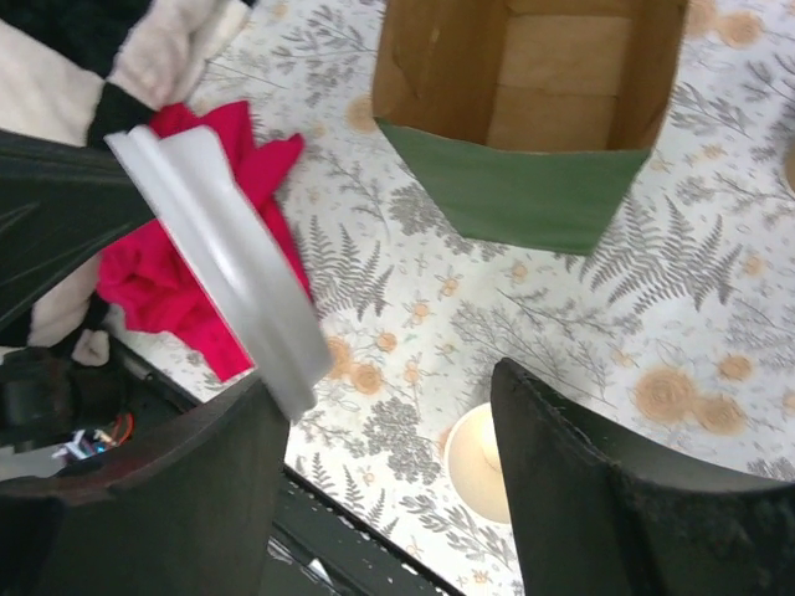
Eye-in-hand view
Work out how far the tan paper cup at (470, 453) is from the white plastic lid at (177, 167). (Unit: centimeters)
Looks like 32 cm.
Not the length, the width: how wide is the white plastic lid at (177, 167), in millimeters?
I'd estimate 18 mm.
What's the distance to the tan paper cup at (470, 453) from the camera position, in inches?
Looks like 15 in.
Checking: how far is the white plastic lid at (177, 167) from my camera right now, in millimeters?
I'd estimate 113 mm.
